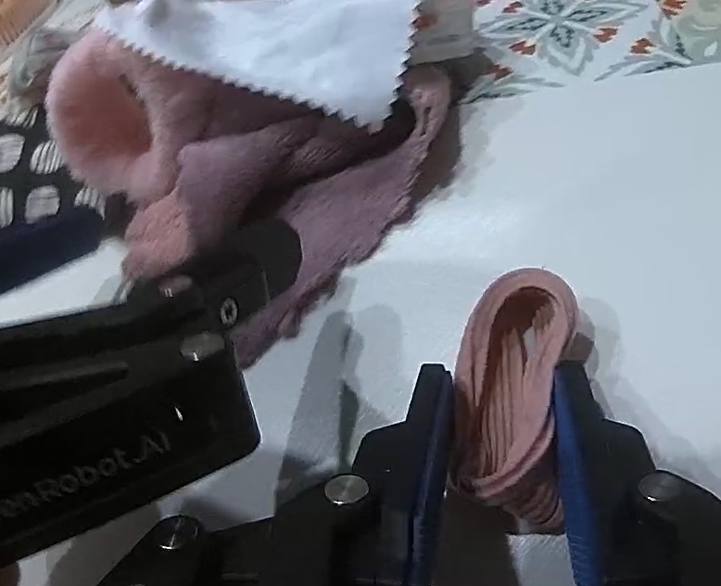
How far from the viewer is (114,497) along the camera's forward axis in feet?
0.276

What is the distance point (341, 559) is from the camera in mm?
75

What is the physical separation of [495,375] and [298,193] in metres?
0.099

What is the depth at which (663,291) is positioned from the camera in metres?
0.131

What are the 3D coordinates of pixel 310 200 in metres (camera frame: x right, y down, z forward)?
(-0.017, -0.030, 0.188)

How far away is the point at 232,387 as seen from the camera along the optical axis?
0.316 feet

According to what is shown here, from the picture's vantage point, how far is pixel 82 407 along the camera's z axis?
80 millimetres

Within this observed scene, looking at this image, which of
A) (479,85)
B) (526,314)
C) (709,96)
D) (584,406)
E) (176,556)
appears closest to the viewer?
(176,556)

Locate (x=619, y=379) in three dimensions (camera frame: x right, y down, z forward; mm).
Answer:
(60, 22, 124)

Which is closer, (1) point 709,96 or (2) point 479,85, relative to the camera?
(1) point 709,96

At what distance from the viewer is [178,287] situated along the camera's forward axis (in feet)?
0.349

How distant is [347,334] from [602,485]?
0.301ft

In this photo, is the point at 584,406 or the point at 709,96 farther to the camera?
the point at 709,96

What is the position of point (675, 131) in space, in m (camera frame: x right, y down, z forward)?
(0.098, -0.051, 0.156)

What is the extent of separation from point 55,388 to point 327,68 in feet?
0.408

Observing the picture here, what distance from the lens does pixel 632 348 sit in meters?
0.126

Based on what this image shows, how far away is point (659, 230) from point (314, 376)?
0.103m

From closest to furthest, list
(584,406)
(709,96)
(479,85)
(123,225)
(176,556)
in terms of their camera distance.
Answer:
(176,556), (584,406), (709,96), (479,85), (123,225)

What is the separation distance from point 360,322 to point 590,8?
168 millimetres

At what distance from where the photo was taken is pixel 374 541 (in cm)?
7.9

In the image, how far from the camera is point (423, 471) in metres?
0.090

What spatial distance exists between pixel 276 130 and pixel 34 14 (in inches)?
25.15
